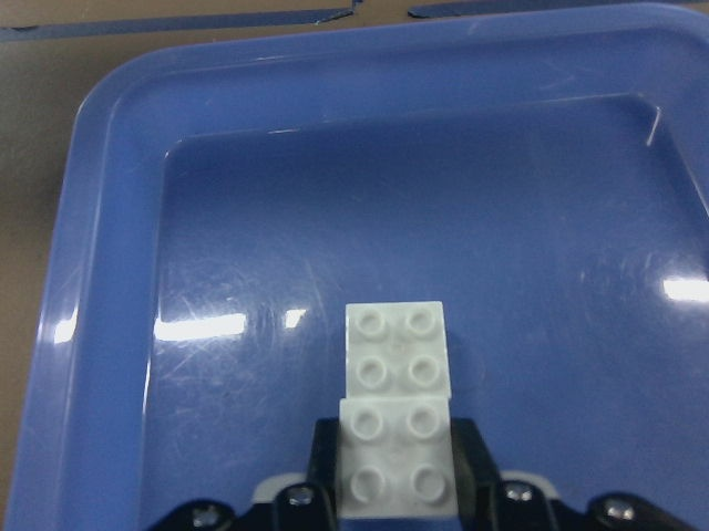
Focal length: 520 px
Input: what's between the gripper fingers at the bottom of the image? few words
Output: a white toy brick
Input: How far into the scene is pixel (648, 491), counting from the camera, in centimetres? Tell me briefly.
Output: Its depth is about 16.0 cm.
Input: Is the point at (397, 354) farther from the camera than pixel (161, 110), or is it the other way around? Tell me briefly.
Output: Pixel (161, 110) lies farther out.
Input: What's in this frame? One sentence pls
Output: A black gripper is holding a white studded toy brick next to another one, over a shiny blue tray on a brown surface.
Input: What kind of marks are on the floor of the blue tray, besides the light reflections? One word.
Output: Scratches
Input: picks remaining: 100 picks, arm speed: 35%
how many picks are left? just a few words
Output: 100 picks
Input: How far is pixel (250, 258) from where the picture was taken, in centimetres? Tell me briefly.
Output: It's about 20.2 cm away.
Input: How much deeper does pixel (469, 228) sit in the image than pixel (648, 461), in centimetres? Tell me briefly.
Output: Estimated 4.1 cm.
